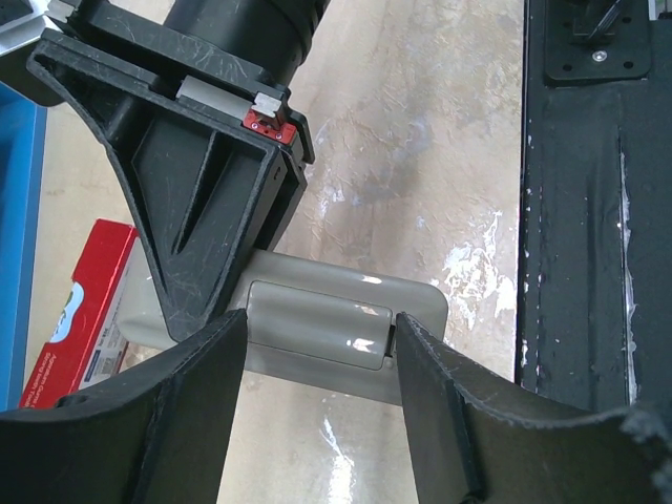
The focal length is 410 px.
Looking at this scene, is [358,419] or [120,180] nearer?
[120,180]

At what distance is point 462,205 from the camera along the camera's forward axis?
0.309 m

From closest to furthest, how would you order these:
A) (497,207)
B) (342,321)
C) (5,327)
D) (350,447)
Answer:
(342,321) < (350,447) < (497,207) < (5,327)

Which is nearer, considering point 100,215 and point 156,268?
point 156,268

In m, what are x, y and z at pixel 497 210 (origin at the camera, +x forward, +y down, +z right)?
(0.301, -0.033, 0.114)

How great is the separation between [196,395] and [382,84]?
0.324 metres

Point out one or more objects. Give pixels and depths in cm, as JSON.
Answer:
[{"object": "closed battery cover", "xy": [320, 326], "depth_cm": 15.0}]

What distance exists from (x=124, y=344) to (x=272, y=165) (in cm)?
27.0

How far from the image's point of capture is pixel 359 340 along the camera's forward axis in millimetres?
148

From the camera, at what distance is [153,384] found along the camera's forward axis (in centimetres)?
8.2

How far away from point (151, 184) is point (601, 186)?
0.283m

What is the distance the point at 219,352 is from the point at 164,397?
0.117 feet

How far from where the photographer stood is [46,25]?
17.1cm

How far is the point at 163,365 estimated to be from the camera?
94mm

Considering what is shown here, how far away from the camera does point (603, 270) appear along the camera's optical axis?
267 millimetres

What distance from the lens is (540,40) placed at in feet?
1.070

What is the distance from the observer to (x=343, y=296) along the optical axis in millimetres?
153

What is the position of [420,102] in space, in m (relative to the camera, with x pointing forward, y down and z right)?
(0.341, -0.128, 0.065)
